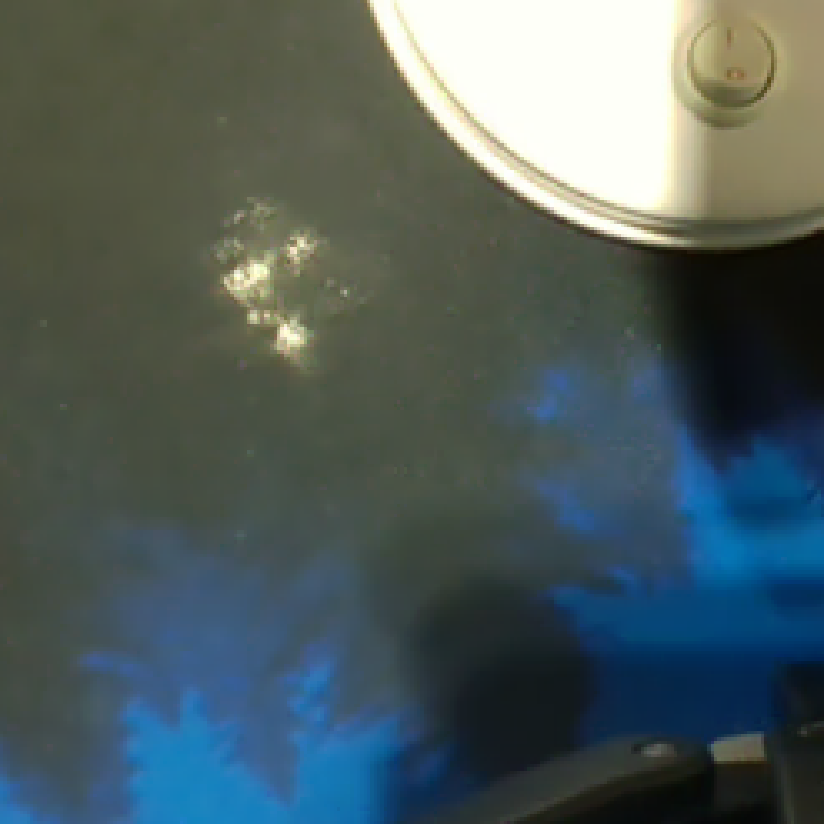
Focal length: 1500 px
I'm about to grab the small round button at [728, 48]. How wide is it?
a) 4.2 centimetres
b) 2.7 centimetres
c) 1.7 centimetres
c
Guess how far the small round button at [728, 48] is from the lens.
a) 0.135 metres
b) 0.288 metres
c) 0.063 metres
b
